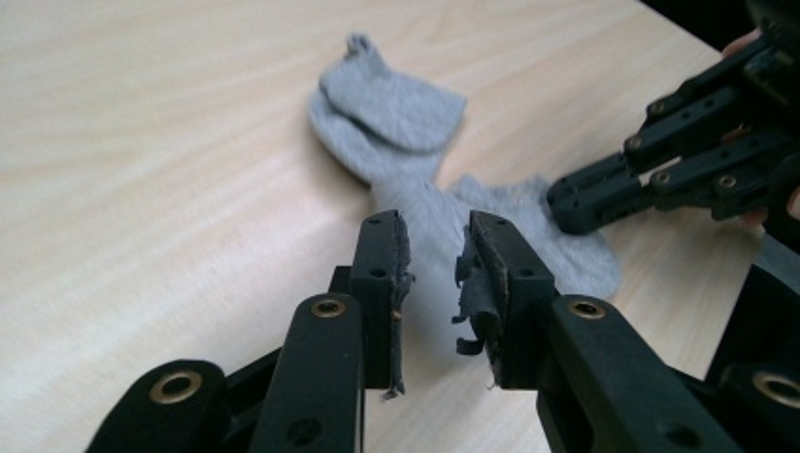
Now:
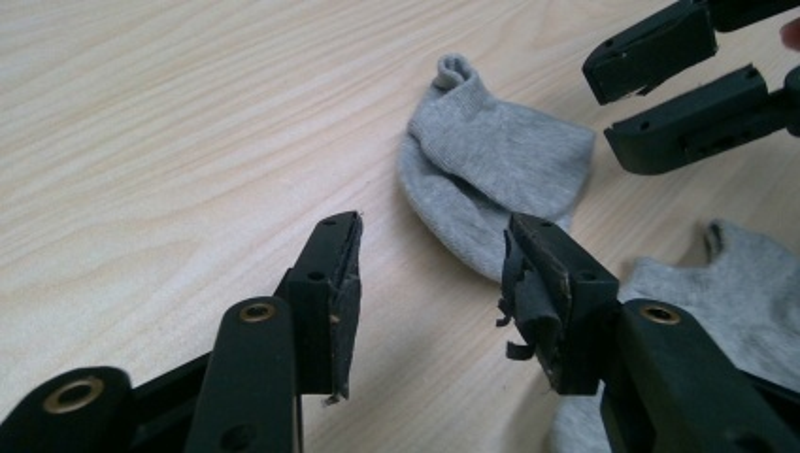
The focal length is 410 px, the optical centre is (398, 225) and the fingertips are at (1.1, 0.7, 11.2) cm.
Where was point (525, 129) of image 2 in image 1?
[412, 92]
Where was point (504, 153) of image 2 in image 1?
[394, 107]
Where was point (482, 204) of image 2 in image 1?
[370, 137]
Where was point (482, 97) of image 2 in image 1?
[379, 65]
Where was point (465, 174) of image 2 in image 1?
[360, 117]
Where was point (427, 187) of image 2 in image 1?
[330, 125]
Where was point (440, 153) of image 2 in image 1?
[342, 102]
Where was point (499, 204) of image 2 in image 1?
[383, 138]
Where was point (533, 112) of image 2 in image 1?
[419, 80]
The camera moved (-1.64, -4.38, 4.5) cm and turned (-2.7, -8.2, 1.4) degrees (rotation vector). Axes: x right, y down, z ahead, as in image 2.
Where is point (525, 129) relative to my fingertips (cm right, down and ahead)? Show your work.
In image 1: (412, 92)
Lens distortion: small
With the camera's turn undone = (412, 92) rotated by (2.7, 8.2, -1.4) degrees = (469, 67)
Disparity in y = 67 − 129 = -62 px
Pixels from centre = 67 − 225 = -158 px
Depth = (focal length × move down − pixels from centre × move ahead) / disparity = (410 × (-4.38) − (-158) × 4.5) / (-62) = (-1795.8 − (-711)) / (-62) = -1084.8 / (-62) = 17.5 cm
Right of the camera = (x − centre x) × depth / focal length = (525 − 398) × 17.5 / 410 = 5.4 cm
Down from the camera = (y − centre y) × depth / focal length = (129 − 225) × 17.5 / 410 = -4.1 cm
From the fingertips = (right, down, depth) − fingertips = (5.4, -4.1, 17.5) − (1.1, 0.7, 11.2) = (4.3, -4.8, 6.3) cm
If I closed now, would that point be between the fingertips? no
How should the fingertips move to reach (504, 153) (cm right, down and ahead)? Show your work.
In image 1: (394, 107)
Lens distortion: small
With the camera's turn undone = (394, 107) rotated by (2.7, 8.2, -1.4) degrees = (450, 84)
Disparity in y = 84 − 153 = -69 px
Pixels from centre = 84 − 225 = -141 px
Depth = (focal length × move down − pixels from centre × move ahead) / disparity = (410 × (-4.38) − (-141) × 4.5) / (-69) = (-1795.8 − (-634.5)) / (-69) = -1161.3 / (-69) = 16.8 cm
Right of the camera = (x − centre x) × depth / focal length = (504 − 398) × 16.8 / 410 = 4.3 cm
Down from the camera = (y − centre y) × depth / focal length = (153 − 225) × 16.8 / 410 = -3.0 cm
From the fingertips = (right, down, depth) − fingertips = (4.3, -3.0, 16.8) − (1.1, 0.7, 11.2) = (3.2, -3.7, 5.6) cm
If I closed now, would that point be between the fingertips? no
